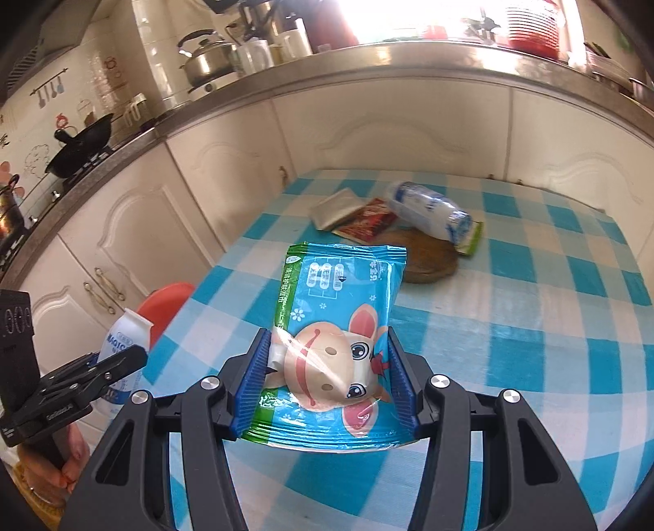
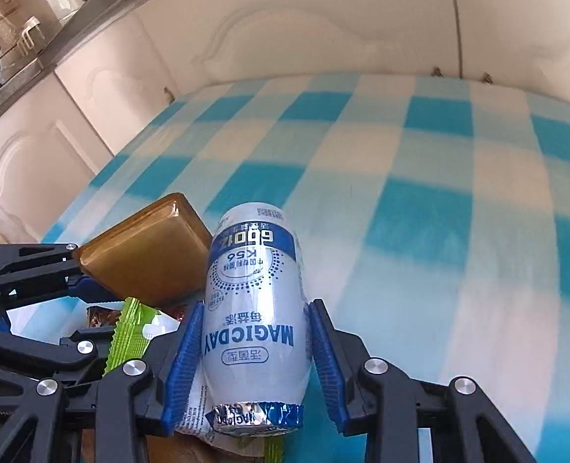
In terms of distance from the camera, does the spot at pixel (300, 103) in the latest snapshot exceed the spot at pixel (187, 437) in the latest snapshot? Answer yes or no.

yes

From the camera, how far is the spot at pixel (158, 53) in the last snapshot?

From the lens, the spot at pixel (158, 53) in the last snapshot is about 37.8 centimeters away.

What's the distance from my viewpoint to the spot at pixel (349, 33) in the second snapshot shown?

The range from the camera to the spot at pixel (349, 33) in the second snapshot shown is 25.5 centimeters.

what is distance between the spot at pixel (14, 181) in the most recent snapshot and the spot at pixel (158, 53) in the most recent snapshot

The straight-line distance between the spot at pixel (14, 181) in the most recent snapshot and the spot at pixel (158, 53) in the most recent snapshot is 50.4 centimeters.

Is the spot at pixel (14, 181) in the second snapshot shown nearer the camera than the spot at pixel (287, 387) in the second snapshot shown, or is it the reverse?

The spot at pixel (14, 181) in the second snapshot shown and the spot at pixel (287, 387) in the second snapshot shown differ in depth, and the closer of them is the spot at pixel (287, 387) in the second snapshot shown.

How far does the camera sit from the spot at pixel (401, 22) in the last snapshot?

The camera's distance to the spot at pixel (401, 22) in the last snapshot comes out to 22.0 centimeters.

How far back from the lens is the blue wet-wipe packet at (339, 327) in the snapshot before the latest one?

The distance from the camera to the blue wet-wipe packet at (339, 327) in the snapshot before the latest one is 11.4 centimeters.

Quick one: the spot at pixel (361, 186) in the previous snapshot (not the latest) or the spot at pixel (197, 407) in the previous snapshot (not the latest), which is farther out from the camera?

Between the spot at pixel (197, 407) in the previous snapshot (not the latest) and the spot at pixel (361, 186) in the previous snapshot (not the latest), the object deeper in the scene is the spot at pixel (361, 186) in the previous snapshot (not the latest).

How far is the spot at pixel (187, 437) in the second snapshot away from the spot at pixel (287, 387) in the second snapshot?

Between the spot at pixel (187, 437) in the second snapshot and the spot at pixel (287, 387) in the second snapshot, the distance is 4.9 centimeters.

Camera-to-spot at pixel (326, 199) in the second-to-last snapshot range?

From the lens, the spot at pixel (326, 199) in the second-to-last snapshot is about 33.6 centimeters away.

